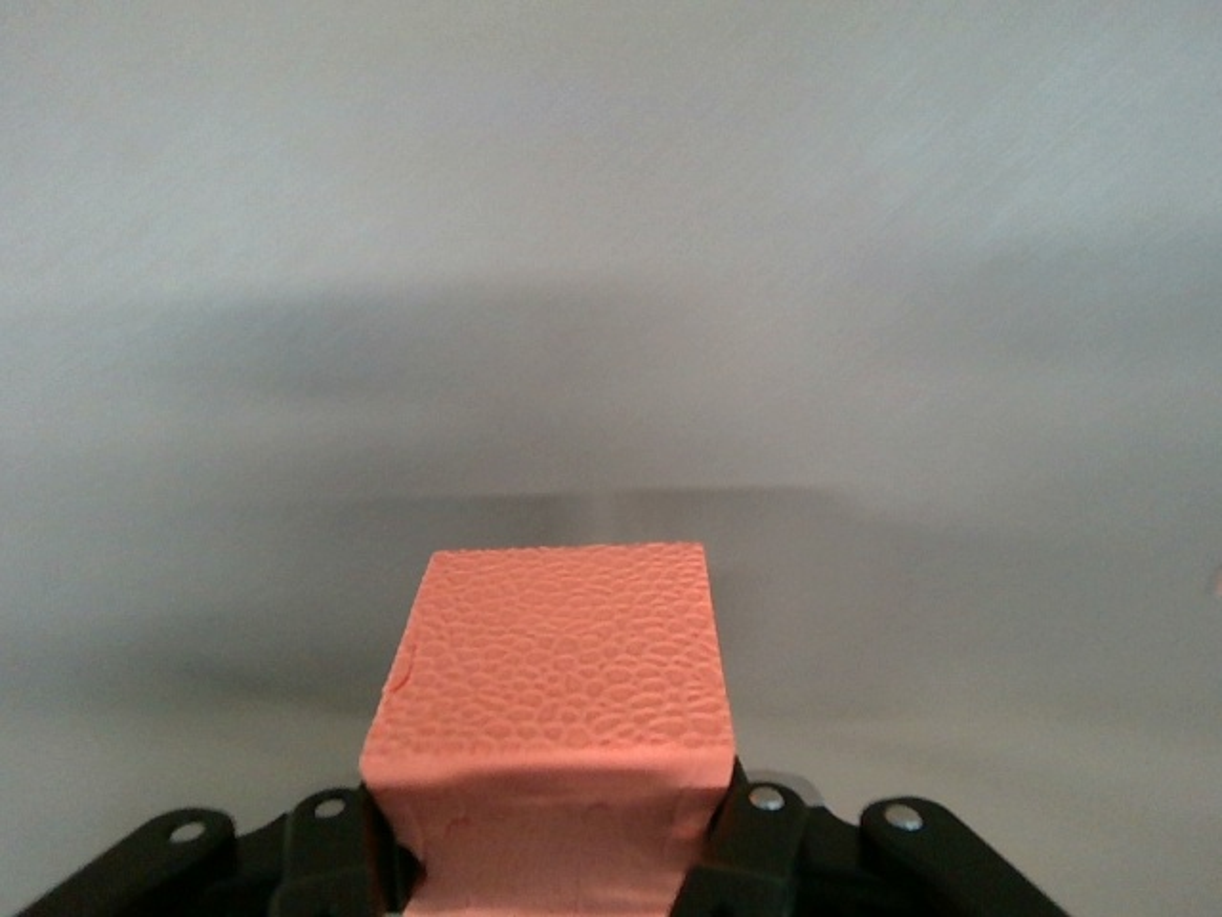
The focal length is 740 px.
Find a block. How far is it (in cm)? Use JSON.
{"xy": [548, 753], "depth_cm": 11.4}
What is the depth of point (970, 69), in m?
0.188
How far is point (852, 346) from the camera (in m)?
0.209
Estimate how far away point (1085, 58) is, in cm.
18.4
